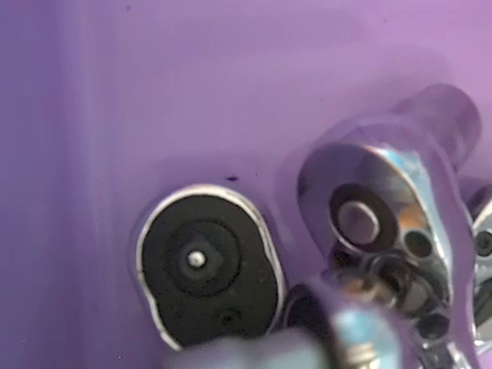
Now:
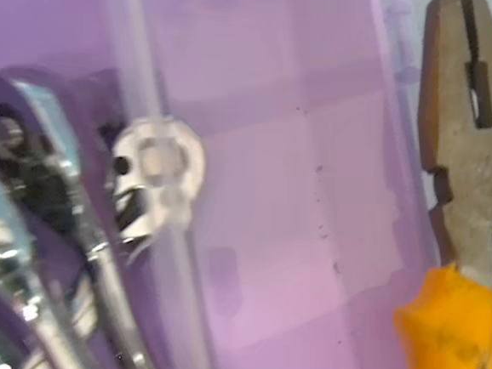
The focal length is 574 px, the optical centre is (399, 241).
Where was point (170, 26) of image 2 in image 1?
out of view
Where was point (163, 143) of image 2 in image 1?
out of view
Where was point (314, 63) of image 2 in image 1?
out of view
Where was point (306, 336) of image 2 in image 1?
out of view
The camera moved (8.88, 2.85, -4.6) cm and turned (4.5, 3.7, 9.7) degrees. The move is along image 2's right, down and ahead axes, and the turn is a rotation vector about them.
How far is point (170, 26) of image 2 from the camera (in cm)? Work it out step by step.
In image 1: out of view, so can't triangulate
Estimated depth ≈ 18.9 cm
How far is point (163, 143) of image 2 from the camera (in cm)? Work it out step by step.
In image 1: out of view, so can't triangulate
Estimated depth ≈ 16.7 cm
